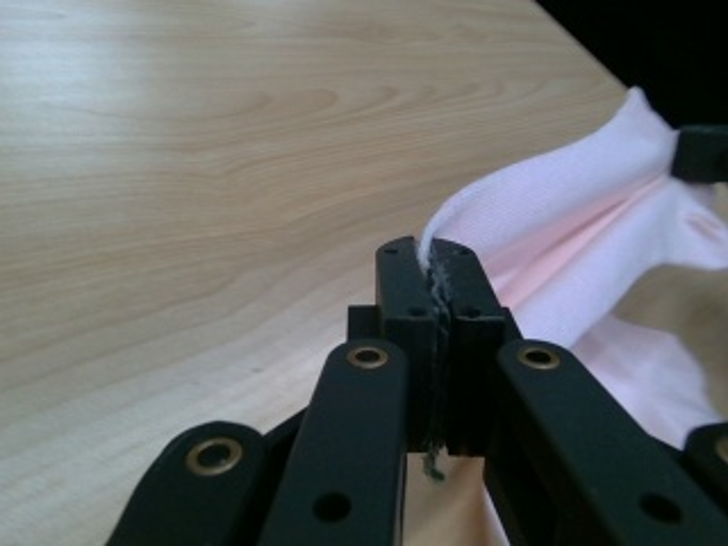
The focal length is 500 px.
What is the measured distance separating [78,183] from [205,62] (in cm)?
10.2

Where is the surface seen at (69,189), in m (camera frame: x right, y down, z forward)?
(-0.102, -0.029, 0.172)

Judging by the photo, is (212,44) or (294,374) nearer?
(294,374)

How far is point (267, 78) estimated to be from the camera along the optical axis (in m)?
0.26

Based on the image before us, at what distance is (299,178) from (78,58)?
0.345 feet

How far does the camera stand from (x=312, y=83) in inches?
10.74

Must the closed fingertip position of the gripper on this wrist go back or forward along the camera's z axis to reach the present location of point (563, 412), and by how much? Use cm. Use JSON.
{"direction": "back", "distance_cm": 5.3}

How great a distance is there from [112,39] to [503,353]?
23.7 cm

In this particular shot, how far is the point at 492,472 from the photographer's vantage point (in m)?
0.08

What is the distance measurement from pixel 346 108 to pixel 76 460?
211mm

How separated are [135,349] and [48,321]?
0.03 m

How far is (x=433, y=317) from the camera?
8.0 cm

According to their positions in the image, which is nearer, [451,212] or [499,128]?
[451,212]

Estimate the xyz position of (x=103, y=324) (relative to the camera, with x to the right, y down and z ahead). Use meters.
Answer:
(-0.079, 0.016, 0.151)

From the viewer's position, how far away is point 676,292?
30.8 centimetres

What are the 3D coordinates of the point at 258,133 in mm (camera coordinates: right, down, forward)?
(-49, -65, 230)

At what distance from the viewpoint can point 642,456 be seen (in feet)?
0.17

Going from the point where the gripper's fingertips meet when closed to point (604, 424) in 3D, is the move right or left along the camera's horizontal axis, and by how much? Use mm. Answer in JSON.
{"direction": "right", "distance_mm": 17}

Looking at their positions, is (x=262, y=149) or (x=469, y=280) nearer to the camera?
(x=469, y=280)

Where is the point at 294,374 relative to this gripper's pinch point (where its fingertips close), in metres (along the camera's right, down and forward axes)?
(-0.035, 0.027, 0.054)

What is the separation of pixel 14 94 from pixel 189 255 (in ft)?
0.30

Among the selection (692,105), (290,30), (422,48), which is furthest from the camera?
(692,105)

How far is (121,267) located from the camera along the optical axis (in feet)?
0.54

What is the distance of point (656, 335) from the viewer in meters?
0.26

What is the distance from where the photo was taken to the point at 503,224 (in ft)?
0.46

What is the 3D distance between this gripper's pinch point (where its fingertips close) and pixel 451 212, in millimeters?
28

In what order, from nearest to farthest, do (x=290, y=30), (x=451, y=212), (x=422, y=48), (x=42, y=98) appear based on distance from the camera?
1. (x=451, y=212)
2. (x=42, y=98)
3. (x=290, y=30)
4. (x=422, y=48)
